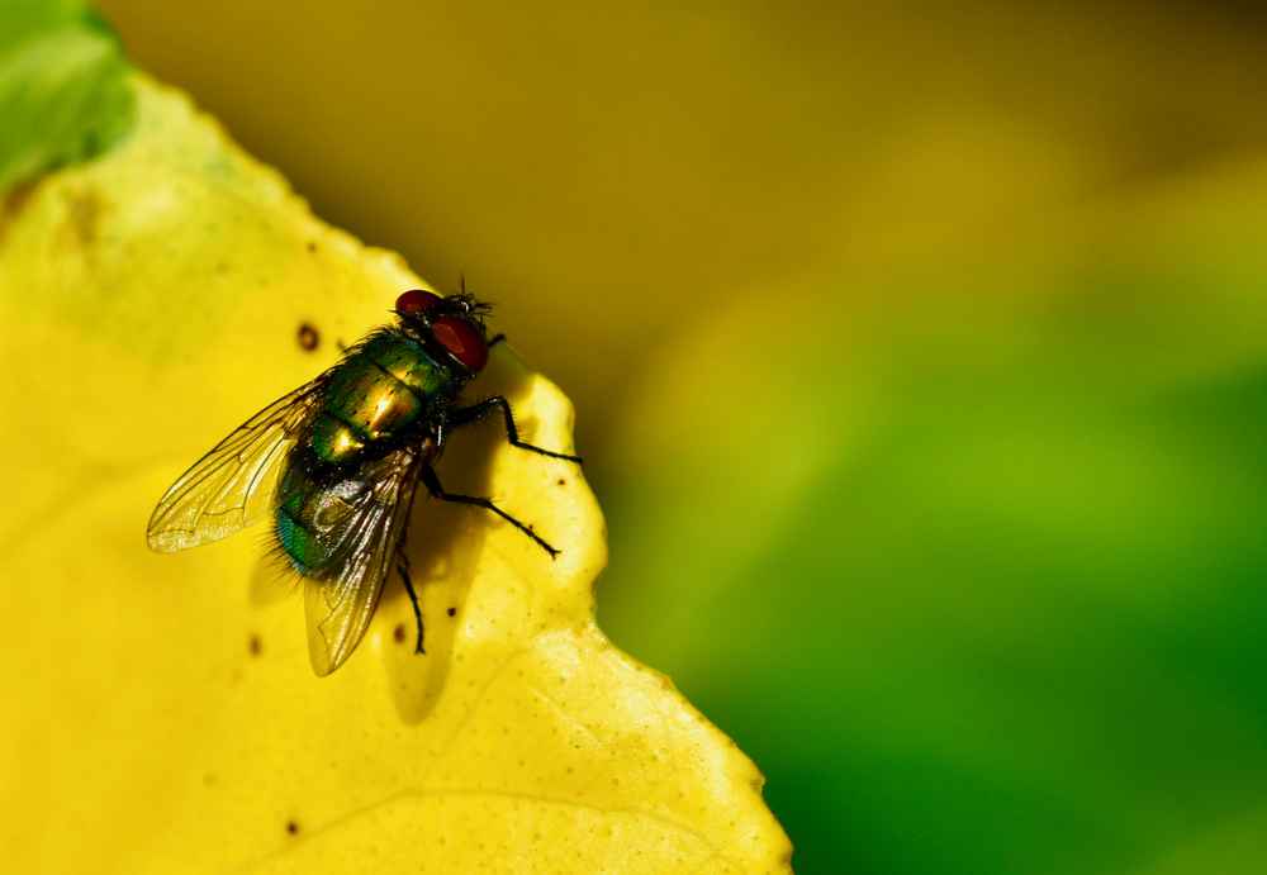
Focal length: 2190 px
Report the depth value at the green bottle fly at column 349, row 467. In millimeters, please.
63 mm
